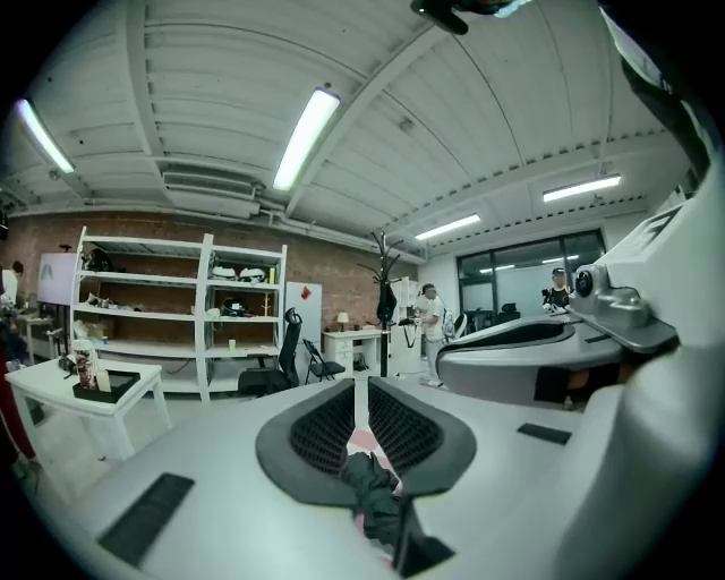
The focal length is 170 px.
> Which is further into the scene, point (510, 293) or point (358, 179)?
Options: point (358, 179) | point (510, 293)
point (510, 293)
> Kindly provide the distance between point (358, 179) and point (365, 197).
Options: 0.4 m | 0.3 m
0.4 m
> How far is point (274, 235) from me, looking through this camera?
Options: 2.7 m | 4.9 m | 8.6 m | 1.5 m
2.7 m
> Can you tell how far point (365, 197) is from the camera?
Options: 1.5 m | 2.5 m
2.5 m
